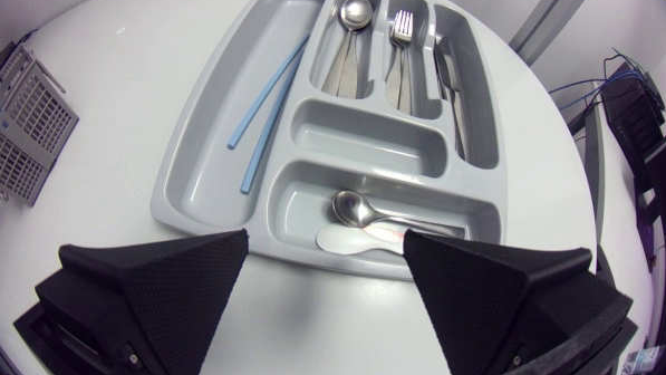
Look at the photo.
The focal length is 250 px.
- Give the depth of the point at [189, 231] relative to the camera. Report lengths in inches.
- 6.0 in
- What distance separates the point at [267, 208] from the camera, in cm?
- 16.3 cm
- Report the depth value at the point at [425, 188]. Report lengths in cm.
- 18.3 cm
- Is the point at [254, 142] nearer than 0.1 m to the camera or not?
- no
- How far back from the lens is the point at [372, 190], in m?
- 0.196 m
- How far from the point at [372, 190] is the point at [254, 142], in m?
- 0.110 m
